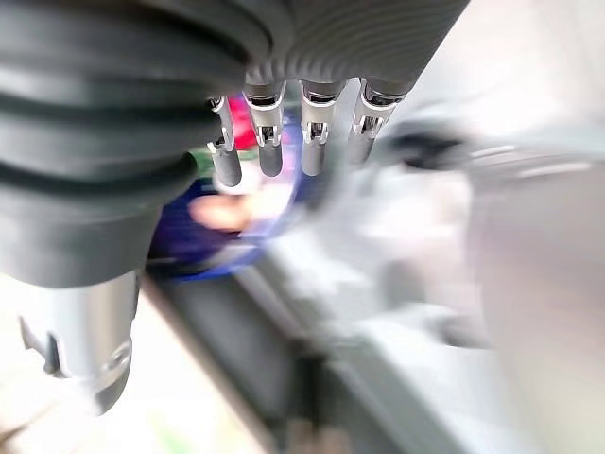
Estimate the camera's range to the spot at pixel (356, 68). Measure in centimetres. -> 8.3
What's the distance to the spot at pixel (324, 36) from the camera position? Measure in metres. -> 0.067
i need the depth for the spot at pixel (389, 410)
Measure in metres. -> 0.848
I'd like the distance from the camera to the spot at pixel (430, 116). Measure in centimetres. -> 59.5
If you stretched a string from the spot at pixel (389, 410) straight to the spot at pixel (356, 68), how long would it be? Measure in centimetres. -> 96.1
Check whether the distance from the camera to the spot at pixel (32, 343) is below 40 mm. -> No.
